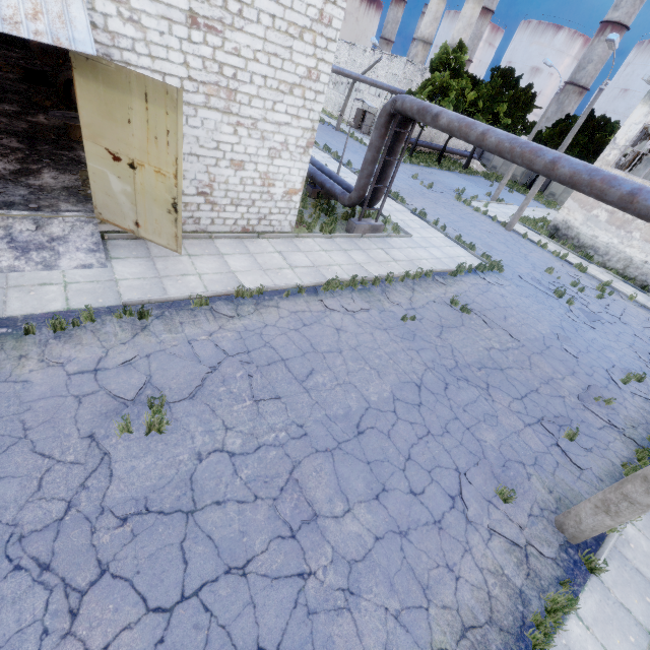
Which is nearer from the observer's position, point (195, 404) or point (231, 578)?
point (231, 578)

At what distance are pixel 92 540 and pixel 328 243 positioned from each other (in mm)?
11314

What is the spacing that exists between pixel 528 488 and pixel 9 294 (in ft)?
38.1

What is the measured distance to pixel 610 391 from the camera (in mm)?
10648

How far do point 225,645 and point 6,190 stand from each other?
39.2ft

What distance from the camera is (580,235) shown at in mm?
23484

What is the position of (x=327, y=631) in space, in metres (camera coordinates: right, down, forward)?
(0.03, 3.98, 4.22)

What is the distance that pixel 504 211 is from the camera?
91.9 ft

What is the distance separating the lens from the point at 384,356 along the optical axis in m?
8.74

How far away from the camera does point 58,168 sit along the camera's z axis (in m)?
10.8

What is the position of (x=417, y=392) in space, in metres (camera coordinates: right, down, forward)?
(2.31, 1.68, 8.06)

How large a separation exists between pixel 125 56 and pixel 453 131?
8.90 m

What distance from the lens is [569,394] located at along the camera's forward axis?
9.84m

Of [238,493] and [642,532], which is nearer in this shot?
[238,493]

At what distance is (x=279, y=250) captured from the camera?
38.1 ft

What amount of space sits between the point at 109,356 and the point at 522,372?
433 inches

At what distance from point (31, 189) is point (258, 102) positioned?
717 centimetres

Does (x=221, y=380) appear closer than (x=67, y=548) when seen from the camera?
No

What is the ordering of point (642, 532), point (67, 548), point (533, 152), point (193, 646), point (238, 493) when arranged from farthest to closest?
point (533, 152), point (642, 532), point (238, 493), point (67, 548), point (193, 646)

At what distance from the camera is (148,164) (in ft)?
25.4

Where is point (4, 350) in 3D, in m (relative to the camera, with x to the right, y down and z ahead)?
(-5.80, 0.47, 5.88)

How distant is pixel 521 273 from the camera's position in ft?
55.8

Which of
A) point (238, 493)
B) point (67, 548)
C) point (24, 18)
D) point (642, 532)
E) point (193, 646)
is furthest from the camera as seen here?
point (642, 532)
